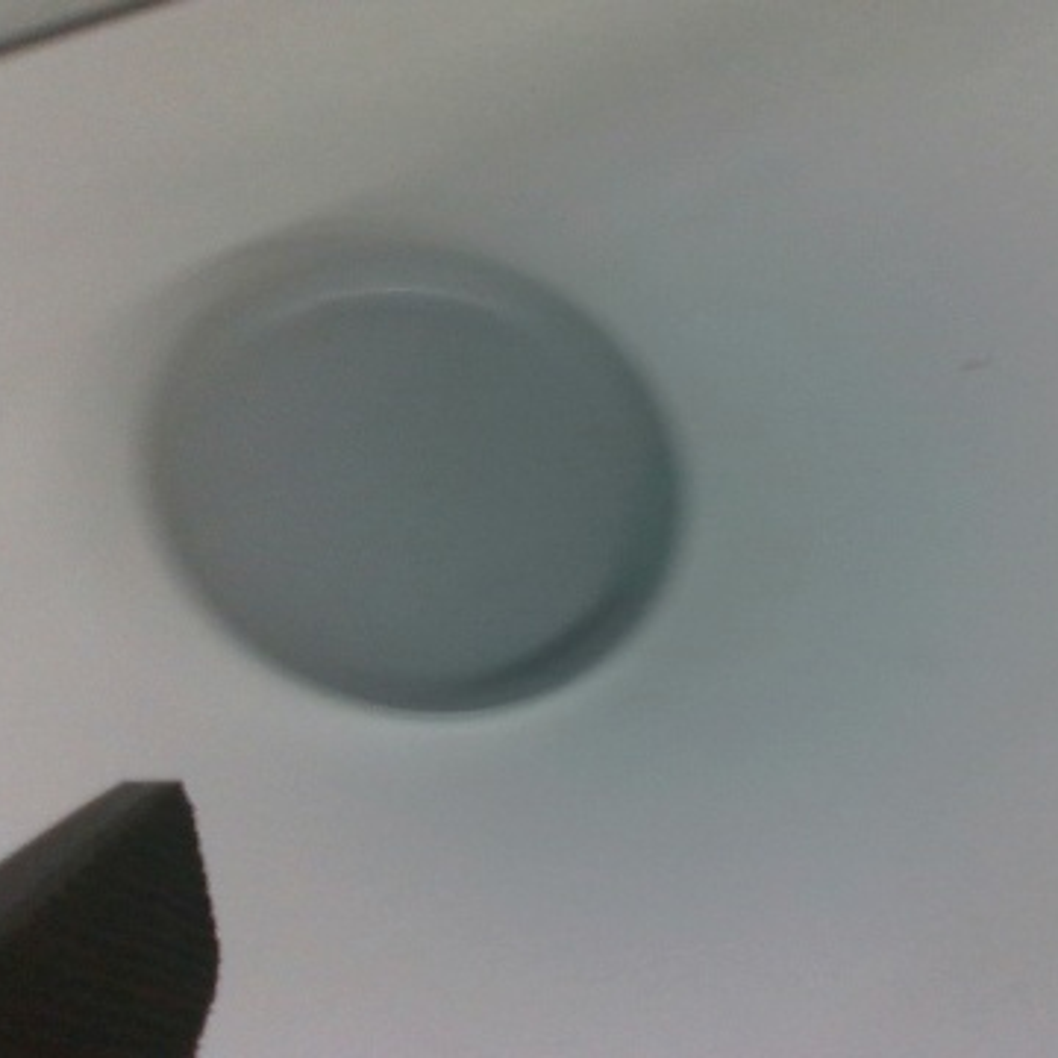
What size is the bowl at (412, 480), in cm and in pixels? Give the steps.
Physical span ≈ 19.8 cm
Edges: (167, 354), (653, 597)
Span in the image = √((653 - 167)² + (597 - 354)²) = 543 px
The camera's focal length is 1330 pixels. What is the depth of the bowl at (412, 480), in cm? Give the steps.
Depth = focal length · physical span / span in the image = 1330 · 19.8 / 543 = 48.5 cm
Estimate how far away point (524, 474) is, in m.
0.496
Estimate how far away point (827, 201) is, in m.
0.599
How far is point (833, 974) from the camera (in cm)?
44.9
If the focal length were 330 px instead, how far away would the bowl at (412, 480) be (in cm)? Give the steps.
Depth = focal length · physical span / span in the image = 330 · 19.8 / 543 = 12.0 cm
